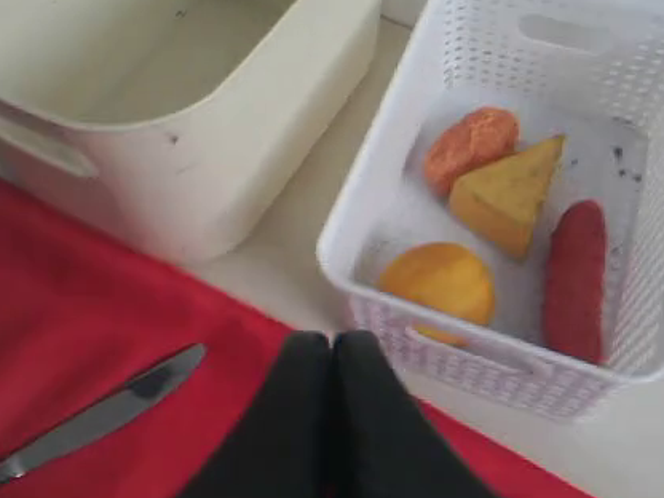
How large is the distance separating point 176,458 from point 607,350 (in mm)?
209

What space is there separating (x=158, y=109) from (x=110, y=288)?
127 millimetres

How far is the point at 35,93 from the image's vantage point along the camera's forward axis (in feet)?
1.499

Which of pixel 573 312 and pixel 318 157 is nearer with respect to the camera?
pixel 573 312

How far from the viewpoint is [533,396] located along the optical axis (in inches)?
14.51

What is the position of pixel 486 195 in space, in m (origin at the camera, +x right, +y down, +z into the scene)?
(0.081, -0.028, 0.414)

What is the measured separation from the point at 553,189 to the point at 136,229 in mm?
232

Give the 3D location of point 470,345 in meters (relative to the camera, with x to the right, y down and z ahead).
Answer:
(0.062, 0.043, 0.361)

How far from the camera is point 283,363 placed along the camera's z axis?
0.105 m

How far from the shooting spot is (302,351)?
109mm

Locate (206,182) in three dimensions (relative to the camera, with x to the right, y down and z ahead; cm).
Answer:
(-5.8, -3.0, 35.9)

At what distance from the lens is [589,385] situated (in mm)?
325

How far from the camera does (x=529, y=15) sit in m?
0.437

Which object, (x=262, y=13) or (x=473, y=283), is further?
(x=262, y=13)

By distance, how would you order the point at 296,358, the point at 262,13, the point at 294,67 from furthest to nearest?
the point at 262,13 → the point at 294,67 → the point at 296,358

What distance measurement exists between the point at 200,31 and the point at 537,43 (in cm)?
22.3

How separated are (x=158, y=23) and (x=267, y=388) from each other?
0.468 meters

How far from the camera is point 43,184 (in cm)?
41.1

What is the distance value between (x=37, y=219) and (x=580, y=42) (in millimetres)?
323

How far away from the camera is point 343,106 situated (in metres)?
0.489

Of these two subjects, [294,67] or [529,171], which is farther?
[529,171]

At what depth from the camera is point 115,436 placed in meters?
0.390

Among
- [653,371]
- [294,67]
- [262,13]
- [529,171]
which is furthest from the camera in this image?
[262,13]
